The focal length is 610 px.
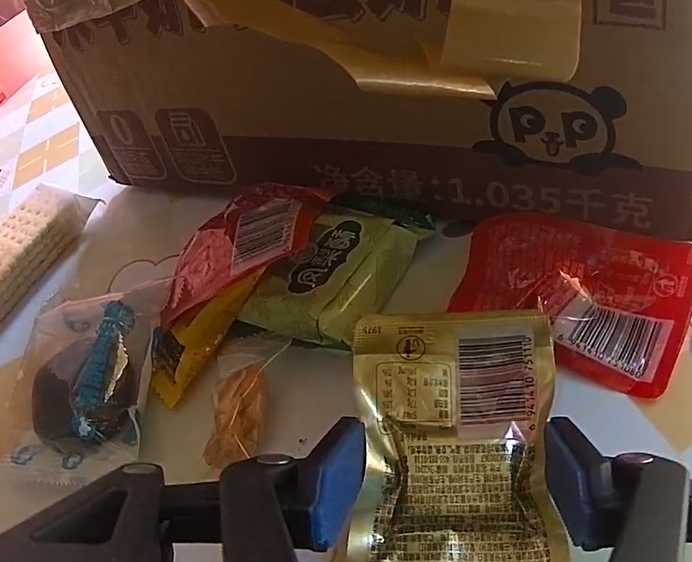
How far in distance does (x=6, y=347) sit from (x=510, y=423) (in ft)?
0.784

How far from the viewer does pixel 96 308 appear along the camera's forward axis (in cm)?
21.2

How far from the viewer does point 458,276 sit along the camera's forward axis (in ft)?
0.717

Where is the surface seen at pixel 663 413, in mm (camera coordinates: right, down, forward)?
(92, 39, 160)

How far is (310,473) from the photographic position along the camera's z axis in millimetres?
100

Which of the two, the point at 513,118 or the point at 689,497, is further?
the point at 513,118

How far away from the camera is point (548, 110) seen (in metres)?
0.179

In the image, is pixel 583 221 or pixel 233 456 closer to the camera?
pixel 233 456

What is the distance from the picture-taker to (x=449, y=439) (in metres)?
0.142

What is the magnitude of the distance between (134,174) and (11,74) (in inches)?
15.74

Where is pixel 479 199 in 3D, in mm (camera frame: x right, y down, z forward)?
(48, -30, 219)

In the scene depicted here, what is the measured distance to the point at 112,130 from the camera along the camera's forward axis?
284 mm

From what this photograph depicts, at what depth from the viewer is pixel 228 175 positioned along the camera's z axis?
27.1cm

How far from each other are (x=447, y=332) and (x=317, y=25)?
0.268ft

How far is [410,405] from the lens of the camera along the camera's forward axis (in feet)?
0.487

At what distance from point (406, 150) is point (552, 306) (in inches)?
3.03

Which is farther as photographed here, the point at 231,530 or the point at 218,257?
the point at 218,257

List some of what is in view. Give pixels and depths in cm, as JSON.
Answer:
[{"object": "cracker pack", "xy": [7, 260], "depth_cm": 27.9}, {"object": "red packet", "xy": [589, 290], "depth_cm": 18.6}, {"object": "red-and-yellow packet", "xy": [225, 264], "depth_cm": 20.9}, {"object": "gold foil packet", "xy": [457, 461], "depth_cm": 13.9}, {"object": "green packet", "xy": [331, 272], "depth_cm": 21.2}, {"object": "small orange packet", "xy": [237, 404], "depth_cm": 18.5}]
